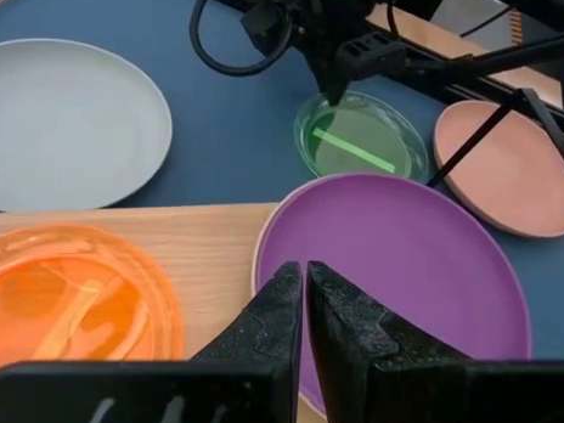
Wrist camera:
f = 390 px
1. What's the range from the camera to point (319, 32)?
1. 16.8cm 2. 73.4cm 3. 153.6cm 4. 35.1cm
4.
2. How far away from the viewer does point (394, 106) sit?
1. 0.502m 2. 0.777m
1.
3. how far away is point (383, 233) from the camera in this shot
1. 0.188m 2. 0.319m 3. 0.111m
2.
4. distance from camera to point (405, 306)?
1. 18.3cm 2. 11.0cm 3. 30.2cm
3.
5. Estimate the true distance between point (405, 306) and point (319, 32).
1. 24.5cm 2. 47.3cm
1.
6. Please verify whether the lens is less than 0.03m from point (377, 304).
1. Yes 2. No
2.
